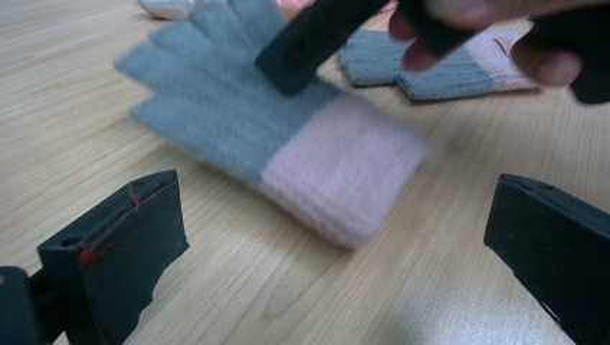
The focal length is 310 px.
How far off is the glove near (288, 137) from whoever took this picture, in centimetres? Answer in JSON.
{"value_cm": 14.0}
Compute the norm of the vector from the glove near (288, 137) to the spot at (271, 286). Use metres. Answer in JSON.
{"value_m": 0.064}
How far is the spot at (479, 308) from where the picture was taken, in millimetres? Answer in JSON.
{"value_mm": 121}
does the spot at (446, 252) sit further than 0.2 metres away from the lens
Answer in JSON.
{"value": false}
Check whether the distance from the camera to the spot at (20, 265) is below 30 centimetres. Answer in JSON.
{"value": true}
